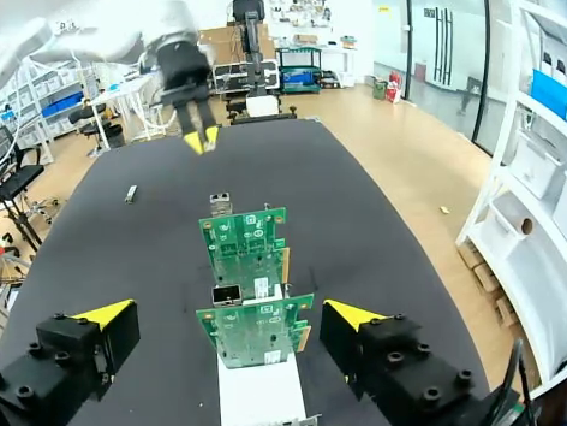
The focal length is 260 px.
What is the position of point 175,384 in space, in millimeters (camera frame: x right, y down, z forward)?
(-102, 178, 200)

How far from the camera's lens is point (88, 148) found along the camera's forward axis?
8.247ft

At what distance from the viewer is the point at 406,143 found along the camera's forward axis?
228.4 cm

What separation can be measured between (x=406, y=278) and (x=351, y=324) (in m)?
0.268

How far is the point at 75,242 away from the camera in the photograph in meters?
0.345

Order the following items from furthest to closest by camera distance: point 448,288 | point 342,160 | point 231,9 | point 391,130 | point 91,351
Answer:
point 391,130, point 231,9, point 448,288, point 342,160, point 91,351

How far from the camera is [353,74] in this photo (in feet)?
13.079

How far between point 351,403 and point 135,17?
603mm

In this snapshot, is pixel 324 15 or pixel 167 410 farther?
pixel 324 15

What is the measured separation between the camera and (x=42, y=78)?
184.1cm

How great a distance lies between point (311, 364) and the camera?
22.8 centimetres

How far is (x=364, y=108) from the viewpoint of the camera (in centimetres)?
304.7

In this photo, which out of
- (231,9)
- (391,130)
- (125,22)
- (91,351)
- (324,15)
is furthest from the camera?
(324,15)

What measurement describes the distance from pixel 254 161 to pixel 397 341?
0.498m

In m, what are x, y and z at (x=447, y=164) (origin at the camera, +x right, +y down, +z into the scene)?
(1.584, -0.452, 2.020)

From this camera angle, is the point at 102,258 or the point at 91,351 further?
the point at 102,258

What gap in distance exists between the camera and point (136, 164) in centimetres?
54.9

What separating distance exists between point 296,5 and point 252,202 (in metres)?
4.159

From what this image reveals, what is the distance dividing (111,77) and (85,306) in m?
3.284

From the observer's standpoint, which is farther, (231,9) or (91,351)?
(231,9)

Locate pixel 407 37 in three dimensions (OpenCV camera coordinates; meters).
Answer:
(2.173, -2.777, 3.033)

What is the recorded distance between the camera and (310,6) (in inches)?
121.05

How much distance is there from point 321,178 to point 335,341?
0.408 meters
